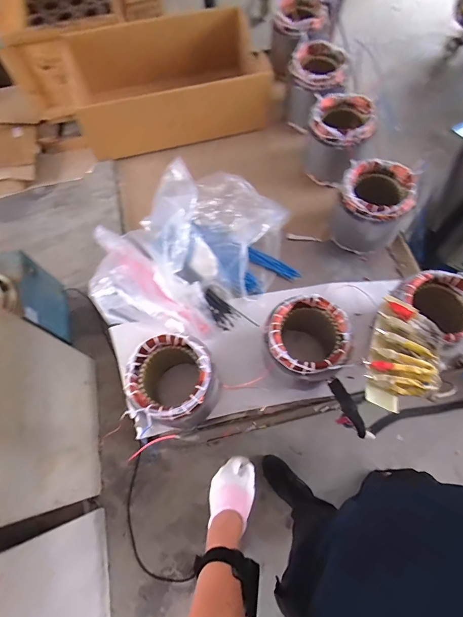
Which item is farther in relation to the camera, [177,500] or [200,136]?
[177,500]

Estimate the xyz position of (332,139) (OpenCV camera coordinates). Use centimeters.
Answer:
(23.7, -39.8, 79.8)

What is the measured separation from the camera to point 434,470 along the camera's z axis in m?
1.447

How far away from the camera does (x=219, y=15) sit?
104.8cm

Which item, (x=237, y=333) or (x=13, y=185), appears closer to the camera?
(x=237, y=333)

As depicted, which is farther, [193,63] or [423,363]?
[193,63]

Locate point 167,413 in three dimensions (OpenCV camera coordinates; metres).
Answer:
(-0.103, 0.167, 0.543)

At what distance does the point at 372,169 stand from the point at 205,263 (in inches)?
16.56

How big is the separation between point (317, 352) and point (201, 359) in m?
0.292

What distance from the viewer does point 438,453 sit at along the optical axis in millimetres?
1446

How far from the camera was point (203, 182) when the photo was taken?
92.3 cm

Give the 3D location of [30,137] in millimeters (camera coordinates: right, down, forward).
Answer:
(-1362, -1159, 2298)

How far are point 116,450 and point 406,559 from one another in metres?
1.345

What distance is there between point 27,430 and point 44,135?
81.47 inches

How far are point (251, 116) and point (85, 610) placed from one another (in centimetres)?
171.1

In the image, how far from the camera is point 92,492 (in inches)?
52.40

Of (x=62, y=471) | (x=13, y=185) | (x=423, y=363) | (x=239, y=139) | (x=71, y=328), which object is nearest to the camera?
(x=423, y=363)

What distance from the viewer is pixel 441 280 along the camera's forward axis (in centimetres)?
63.0

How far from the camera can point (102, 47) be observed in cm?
139.7

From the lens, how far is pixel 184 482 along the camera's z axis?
147.2 cm

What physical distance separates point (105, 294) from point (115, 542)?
1.302 m

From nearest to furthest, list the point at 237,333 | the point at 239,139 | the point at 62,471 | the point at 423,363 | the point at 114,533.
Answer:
the point at 423,363 → the point at 237,333 → the point at 239,139 → the point at 62,471 → the point at 114,533

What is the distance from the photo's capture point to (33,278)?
4.885 feet
